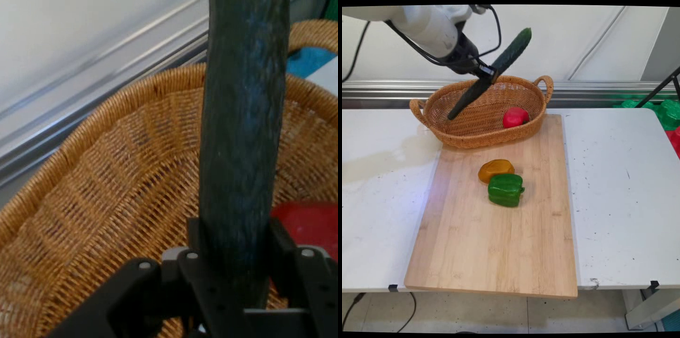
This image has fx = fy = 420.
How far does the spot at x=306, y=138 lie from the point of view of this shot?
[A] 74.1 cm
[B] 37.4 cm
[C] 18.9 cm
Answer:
B
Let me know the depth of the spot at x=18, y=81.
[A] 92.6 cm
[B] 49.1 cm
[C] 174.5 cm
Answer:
B
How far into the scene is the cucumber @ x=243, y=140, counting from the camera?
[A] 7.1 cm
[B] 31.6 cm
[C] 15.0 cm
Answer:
C
